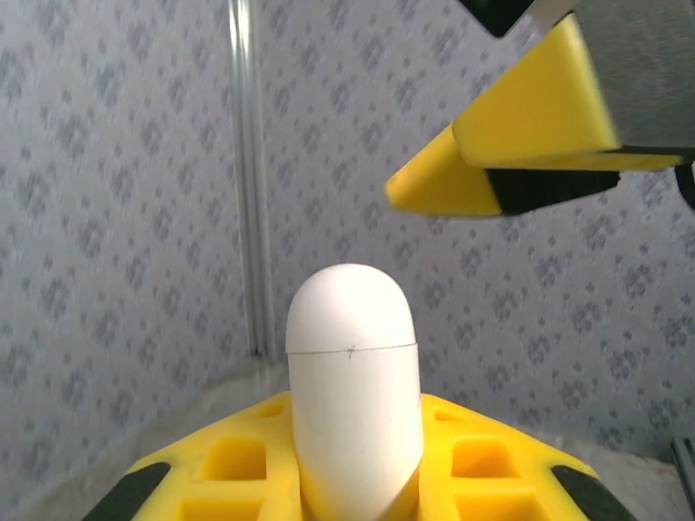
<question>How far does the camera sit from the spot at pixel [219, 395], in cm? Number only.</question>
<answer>72.7</answer>
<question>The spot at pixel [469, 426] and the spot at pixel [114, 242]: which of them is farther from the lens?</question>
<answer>spot at pixel [114, 242]</answer>
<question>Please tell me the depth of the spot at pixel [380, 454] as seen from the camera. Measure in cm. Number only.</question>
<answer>6.2</answer>
